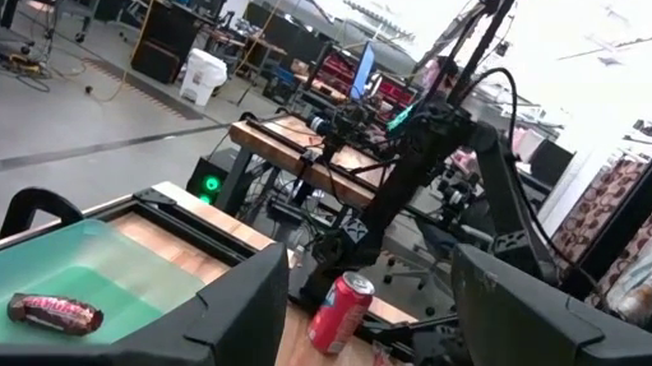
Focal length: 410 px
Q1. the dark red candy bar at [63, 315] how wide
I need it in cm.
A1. 3.2 centimetres

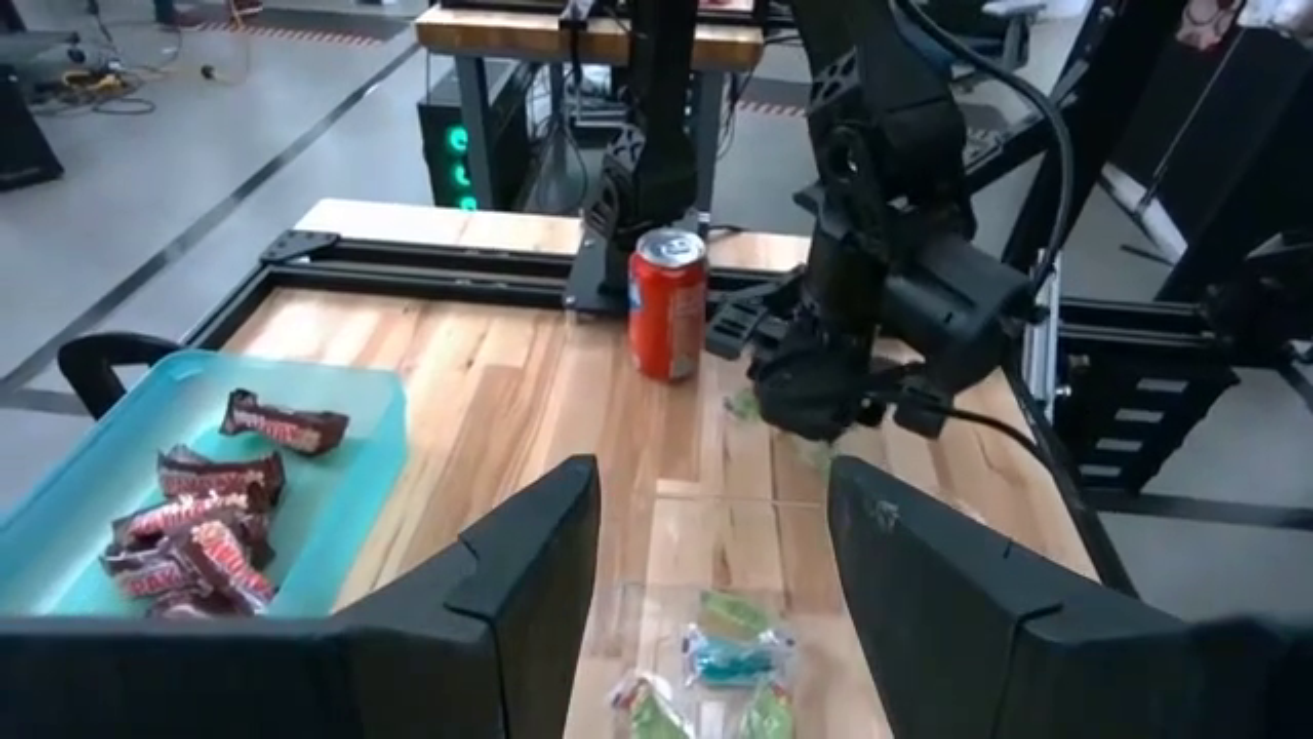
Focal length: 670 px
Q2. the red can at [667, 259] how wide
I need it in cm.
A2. 6.1 centimetres

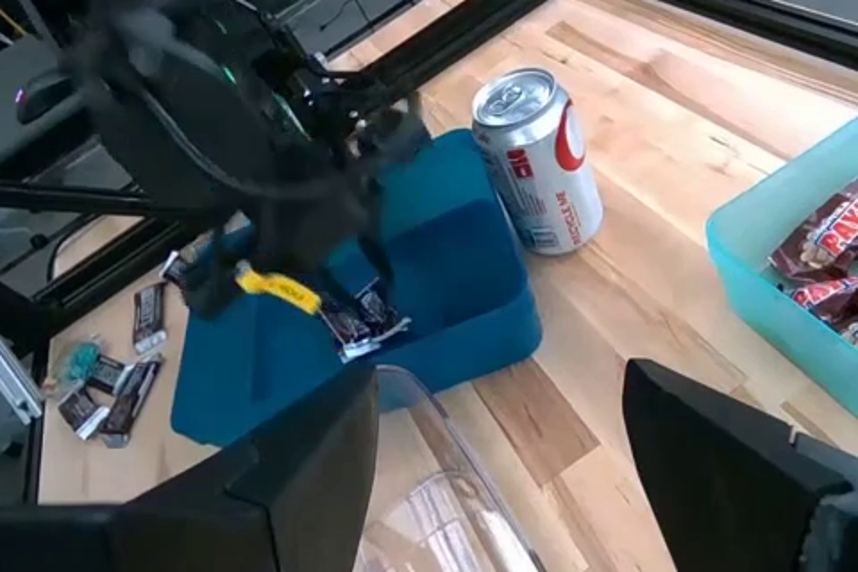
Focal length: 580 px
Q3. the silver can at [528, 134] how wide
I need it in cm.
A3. 5.9 centimetres

